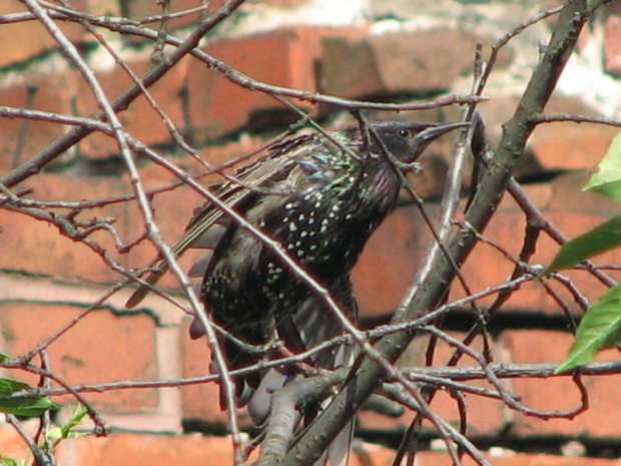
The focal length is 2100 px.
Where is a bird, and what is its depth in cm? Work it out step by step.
Location: (309, 231)
Edge pixels: (222, 349), (385, 120)
Span in the image = √((385 - 222)² + (349 - 120)²) = 281 px
Actual span ≈ 14.0 cm
Depth = focal length · actual span / span in the image = 2100 · 14.0 / 281 = 104.6 cm
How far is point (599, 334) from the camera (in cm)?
63.8
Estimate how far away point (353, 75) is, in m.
0.990
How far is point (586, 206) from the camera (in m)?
0.991
